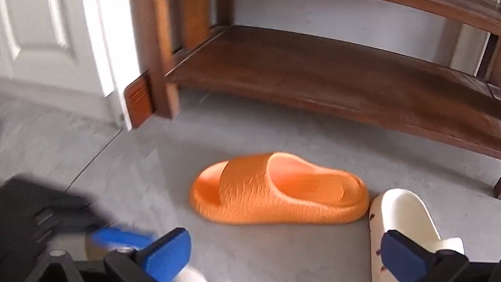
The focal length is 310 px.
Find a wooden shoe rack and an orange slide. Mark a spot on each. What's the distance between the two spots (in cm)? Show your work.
Wooden shoe rack: at (334, 76), depth ≈ 52.6 cm
Orange slide: at (280, 193), depth ≈ 38.1 cm
Gap across the image ≈ 20.5 cm
Depth gap = 52.6 - 38.1 = 14.5 cm
Straight-line distance = √(gap across the image² + depth gap²) = √(20.5² + 14.5²) = 25.1 cm
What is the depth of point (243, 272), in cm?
35.6
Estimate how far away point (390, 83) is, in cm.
52.8
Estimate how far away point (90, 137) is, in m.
0.518
